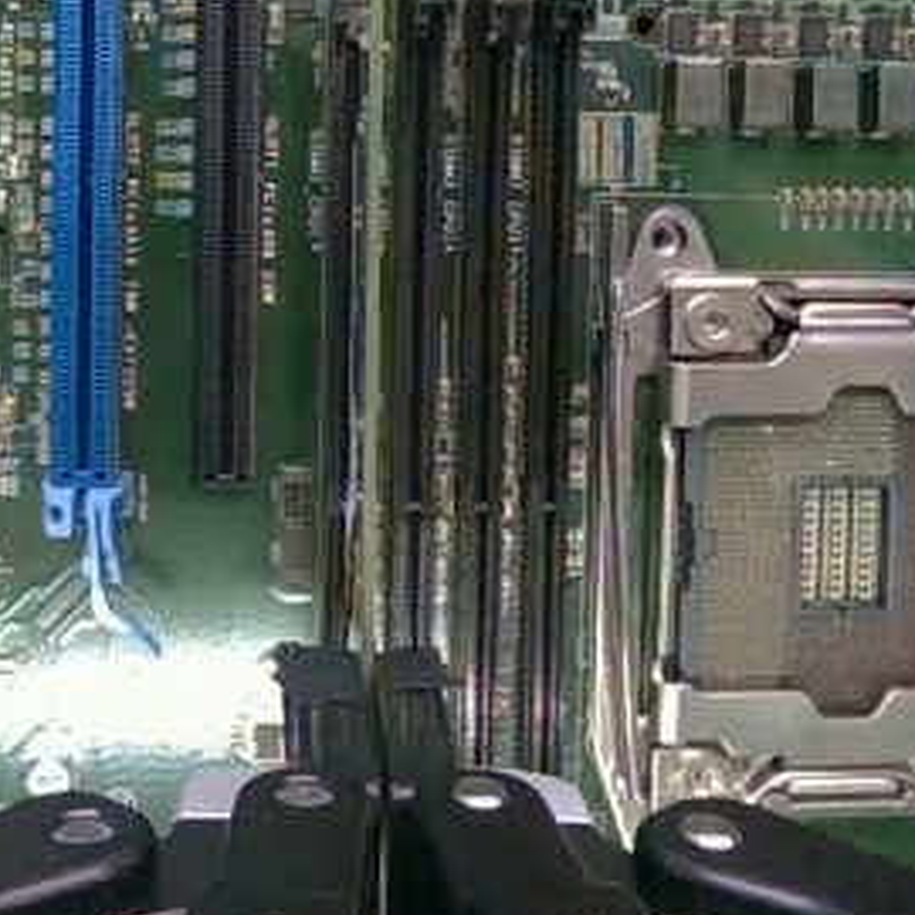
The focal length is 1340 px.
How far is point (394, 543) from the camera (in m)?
0.203
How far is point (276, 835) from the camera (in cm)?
10.3
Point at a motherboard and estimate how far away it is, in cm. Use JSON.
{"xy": [594, 137], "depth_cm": 20.4}
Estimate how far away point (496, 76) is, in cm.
20.0
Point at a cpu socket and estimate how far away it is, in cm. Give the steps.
Position in the image: (842, 537)
Edge pixels: (847, 814), (860, 276)
Size in pixels = sqrt((860 - 847)^2 + (814 - 276)^2) = 538 px
Real size: about 8.4 cm
Distance from the camera = focal length * real size / size in pixels = 1340 * 8.4 / 538 = 20.9 cm
